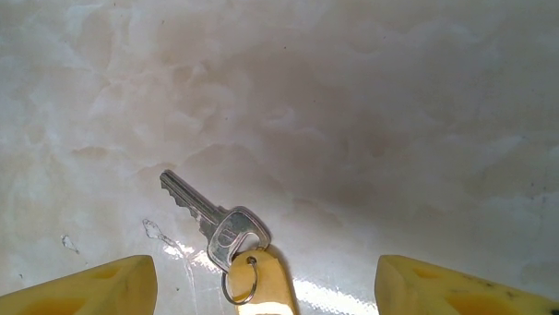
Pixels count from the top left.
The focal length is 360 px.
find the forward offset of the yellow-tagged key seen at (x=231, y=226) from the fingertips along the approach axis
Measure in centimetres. 4.3
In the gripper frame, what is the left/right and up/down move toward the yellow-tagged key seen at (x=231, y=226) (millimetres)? 13 to the left, then 20 down
